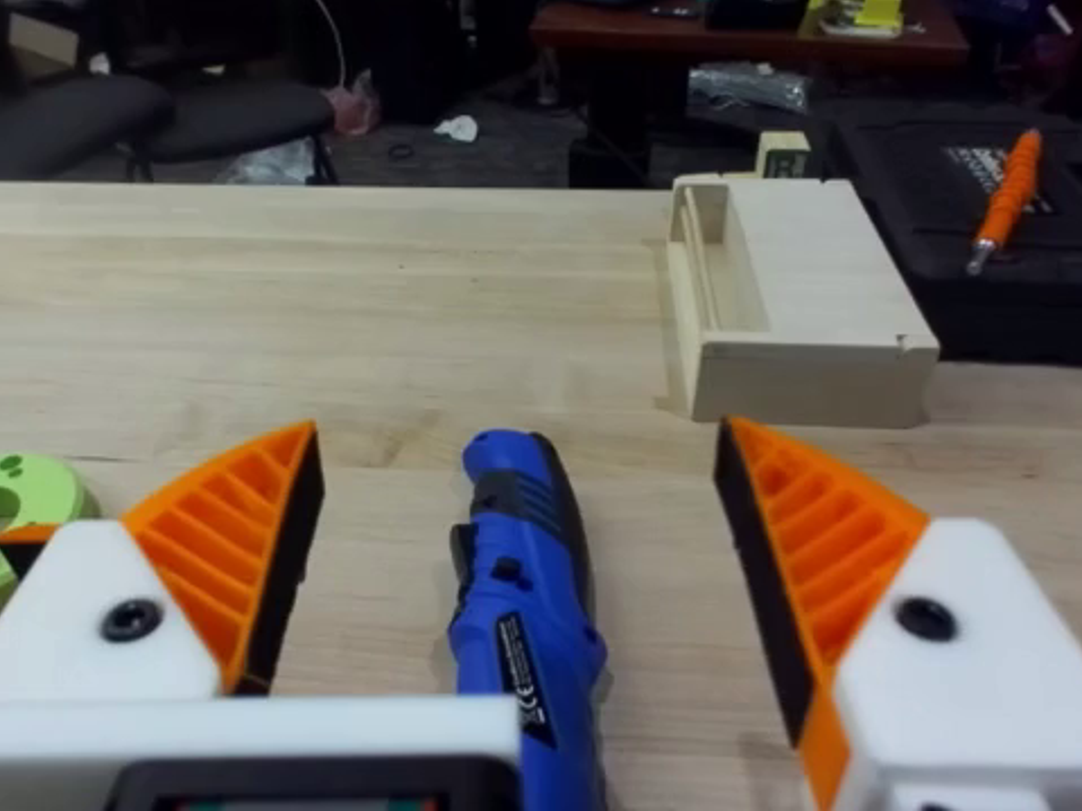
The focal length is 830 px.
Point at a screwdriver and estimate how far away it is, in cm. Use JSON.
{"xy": [525, 590], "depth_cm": 29.9}
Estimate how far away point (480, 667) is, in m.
0.276
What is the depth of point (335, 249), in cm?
57.7
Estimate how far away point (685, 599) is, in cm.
34.2
